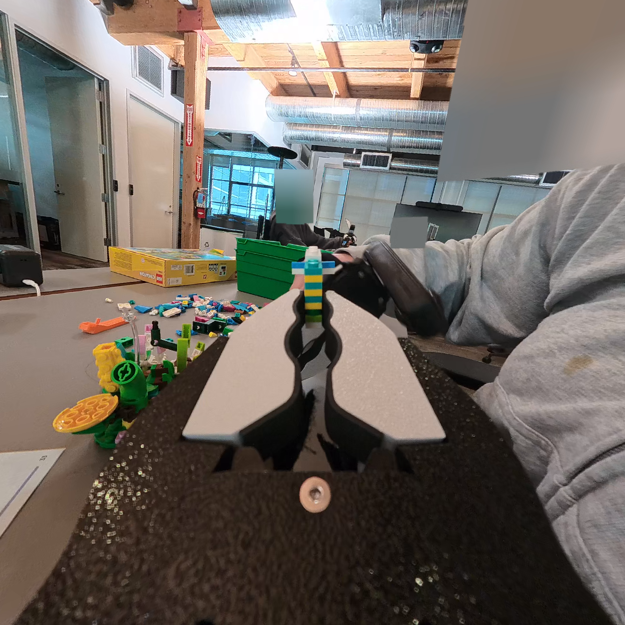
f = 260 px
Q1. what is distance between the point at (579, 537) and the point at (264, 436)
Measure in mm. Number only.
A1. 186

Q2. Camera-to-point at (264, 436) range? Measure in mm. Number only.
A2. 67

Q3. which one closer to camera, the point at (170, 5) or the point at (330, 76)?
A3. point at (170, 5)

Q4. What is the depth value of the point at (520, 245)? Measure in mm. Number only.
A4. 338

